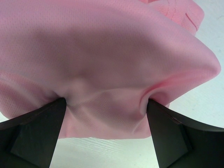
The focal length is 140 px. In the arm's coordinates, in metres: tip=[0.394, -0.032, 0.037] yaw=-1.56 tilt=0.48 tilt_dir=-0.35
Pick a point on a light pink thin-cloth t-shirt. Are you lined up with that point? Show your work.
Light pink thin-cloth t-shirt: at (105, 53)
Where the gripper would land: (105, 101)
Error right in the image ≈ -0.002 m
Error up in the image ≈ 0.057 m
Image right, in the arm's axes = (cos(yaw), sin(yaw)) = (cos(-1.56), sin(-1.56)) = (0.011, -1.000)
Image up, in the arm's axes = (-sin(yaw), cos(yaw)) = (1.000, 0.011)
Move = error right · image right + error up · image up = -0.002 · (0.011, -1.000) + 0.057 · (1.000, 0.011) = (0.057, 0.003) m
New position = tip + move = (0.394, -0.032) + (0.057, 0.003) = (0.451, -0.029) m
Length of the move = √(0.057² + 0.003²) = 0.057 m
Lined up (within 0.02 m)? 0.057 ≥ 0.02, so no
